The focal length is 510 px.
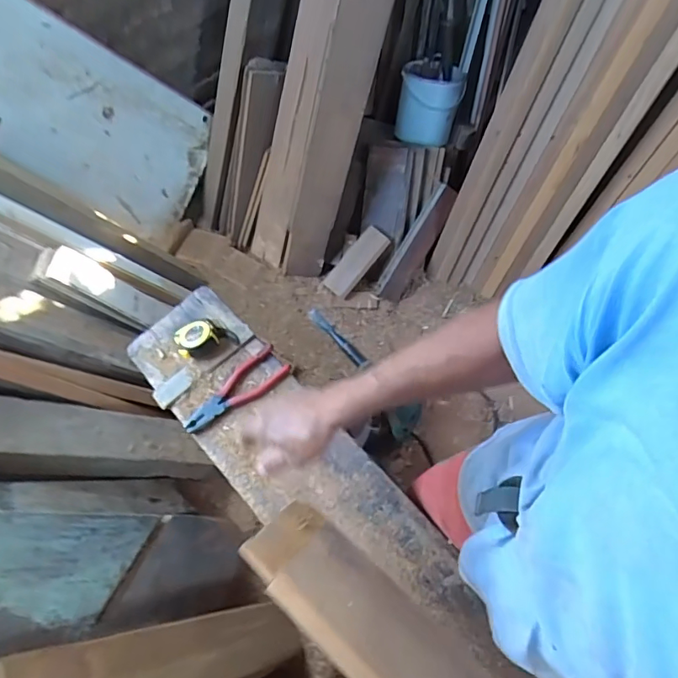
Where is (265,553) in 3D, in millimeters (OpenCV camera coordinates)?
(-82, 239, 561)

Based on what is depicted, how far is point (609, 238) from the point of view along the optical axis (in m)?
0.279

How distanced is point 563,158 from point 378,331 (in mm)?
645

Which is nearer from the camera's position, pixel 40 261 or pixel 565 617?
pixel 565 617

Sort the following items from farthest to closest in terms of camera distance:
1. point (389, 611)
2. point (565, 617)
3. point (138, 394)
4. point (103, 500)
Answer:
point (138, 394)
point (103, 500)
point (389, 611)
point (565, 617)

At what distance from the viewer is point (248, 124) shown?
1.290 meters

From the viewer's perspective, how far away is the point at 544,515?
37.5cm

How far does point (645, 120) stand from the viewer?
3.660ft

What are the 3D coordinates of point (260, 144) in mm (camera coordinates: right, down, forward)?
(-204, -505, 1311)

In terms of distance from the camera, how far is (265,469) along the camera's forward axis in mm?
579

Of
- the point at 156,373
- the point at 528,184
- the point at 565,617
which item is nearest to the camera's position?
the point at 565,617

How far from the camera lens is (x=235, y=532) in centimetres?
116.8

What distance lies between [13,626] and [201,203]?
3.933ft

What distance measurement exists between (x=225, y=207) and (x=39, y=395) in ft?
2.555

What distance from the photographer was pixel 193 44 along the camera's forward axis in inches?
52.05

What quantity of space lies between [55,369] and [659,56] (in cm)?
135.6

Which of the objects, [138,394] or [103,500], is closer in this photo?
[103,500]

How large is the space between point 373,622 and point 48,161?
119.2 cm

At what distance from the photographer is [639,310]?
242 mm

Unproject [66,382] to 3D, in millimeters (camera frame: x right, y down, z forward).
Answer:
(-545, 86, 1009)

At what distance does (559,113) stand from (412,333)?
2.164 feet

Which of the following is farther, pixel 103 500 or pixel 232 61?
pixel 232 61

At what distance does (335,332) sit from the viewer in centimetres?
146.5
